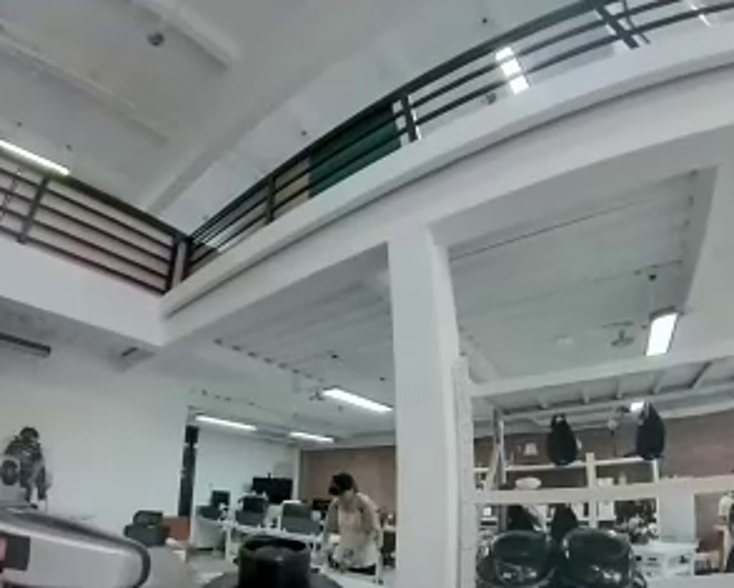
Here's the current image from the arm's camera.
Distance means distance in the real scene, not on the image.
> For the log: distance between the spot at (477, 516) and the spot at (447, 176)?
1.58 metres
> What's the depth of the spot at (482, 356) in this frame?
3.86 metres
> Out of the spot at (477, 516) and the spot at (377, 116), which one is the farther away?
the spot at (377, 116)
> How far off is the spot at (131, 471) from whoever took this picture?
3.34 metres
